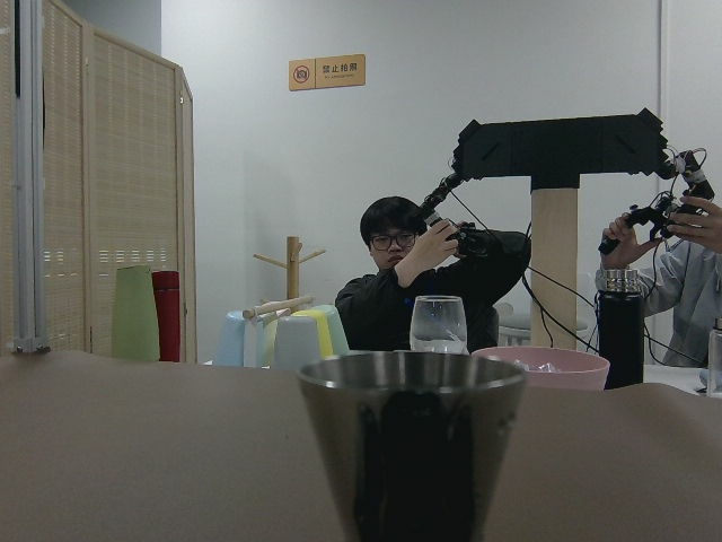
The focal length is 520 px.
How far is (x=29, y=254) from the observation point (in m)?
0.753

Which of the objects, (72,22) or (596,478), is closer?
(596,478)

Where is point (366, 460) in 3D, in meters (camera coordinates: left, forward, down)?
(-0.002, 0.215, 0.076)

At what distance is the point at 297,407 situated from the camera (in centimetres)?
52.4

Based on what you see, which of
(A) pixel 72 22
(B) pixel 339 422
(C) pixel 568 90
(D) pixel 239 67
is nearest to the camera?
(B) pixel 339 422

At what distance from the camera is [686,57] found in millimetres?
2206

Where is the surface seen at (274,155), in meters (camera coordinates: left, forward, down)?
(0.443, 2.676, -0.605)

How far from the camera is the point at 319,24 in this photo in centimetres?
260.2

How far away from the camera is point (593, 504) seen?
31.9 centimetres

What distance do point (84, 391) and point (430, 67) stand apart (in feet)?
7.503

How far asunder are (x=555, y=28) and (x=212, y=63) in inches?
66.88

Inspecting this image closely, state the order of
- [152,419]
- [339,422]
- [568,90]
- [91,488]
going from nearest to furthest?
[339,422] → [91,488] → [152,419] → [568,90]

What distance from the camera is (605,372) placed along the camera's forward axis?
726 mm

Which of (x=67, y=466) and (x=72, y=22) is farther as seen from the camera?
(x=72, y=22)

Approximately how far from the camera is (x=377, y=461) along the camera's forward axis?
0.693ft

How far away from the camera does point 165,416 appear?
497 millimetres

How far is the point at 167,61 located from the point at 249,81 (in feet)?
2.873

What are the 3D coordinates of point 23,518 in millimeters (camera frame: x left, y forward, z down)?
(198, 304, 143)

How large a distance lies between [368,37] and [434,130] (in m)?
0.563

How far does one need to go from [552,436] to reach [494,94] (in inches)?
88.71

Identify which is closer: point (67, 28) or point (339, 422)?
point (339, 422)

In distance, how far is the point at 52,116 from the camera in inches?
55.76

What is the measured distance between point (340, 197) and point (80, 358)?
193.9 cm
